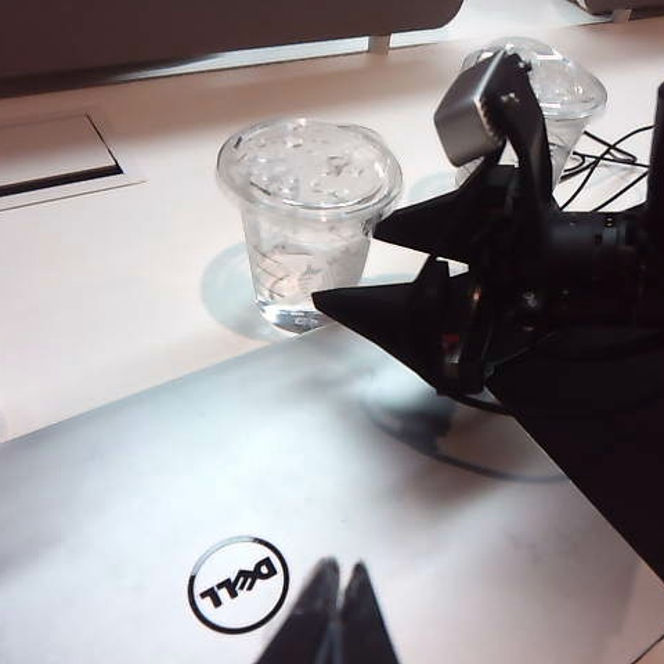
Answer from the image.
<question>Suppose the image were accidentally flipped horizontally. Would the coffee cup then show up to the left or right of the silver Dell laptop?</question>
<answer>left</answer>
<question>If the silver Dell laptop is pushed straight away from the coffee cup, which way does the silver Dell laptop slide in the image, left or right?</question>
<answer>left</answer>
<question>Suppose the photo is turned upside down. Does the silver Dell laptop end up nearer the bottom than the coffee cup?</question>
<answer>no</answer>
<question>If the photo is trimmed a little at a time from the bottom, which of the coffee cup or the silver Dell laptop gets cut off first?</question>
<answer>the silver Dell laptop</answer>
